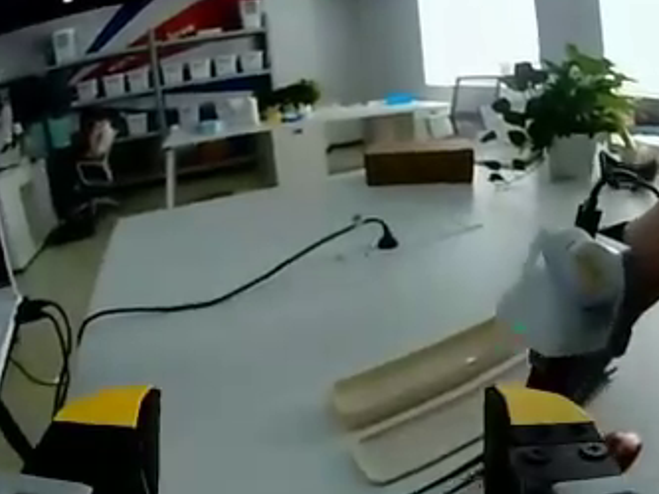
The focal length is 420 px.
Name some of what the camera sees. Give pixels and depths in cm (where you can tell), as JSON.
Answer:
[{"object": "black cable", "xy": [214, 299]}, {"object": "white counter", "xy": [256, 315], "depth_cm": 59.4}, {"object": "cutlery case", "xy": [422, 374], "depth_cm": 42.3}, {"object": "potted plant", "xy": [574, 109], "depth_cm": 92.5}]

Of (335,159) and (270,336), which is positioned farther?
(335,159)

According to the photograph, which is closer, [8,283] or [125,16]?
[8,283]

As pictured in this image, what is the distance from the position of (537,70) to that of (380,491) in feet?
3.631

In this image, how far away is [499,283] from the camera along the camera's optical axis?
58.4cm

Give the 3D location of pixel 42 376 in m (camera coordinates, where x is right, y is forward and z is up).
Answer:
(-1.498, 1.751, -0.723)

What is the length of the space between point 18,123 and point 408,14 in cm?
454.3

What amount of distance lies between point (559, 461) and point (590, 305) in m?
0.160

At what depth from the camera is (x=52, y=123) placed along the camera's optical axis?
3.326 m

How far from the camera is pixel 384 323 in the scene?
0.540m

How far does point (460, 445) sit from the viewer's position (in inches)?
13.11

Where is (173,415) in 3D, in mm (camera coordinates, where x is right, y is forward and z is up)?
(-168, 405, -186)

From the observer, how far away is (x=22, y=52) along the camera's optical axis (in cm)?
417.9

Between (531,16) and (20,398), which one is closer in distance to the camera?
(20,398)

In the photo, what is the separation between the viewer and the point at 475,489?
0.286 metres

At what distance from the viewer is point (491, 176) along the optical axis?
102.0 centimetres

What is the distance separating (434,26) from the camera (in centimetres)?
396.8

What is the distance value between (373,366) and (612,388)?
0.258 meters
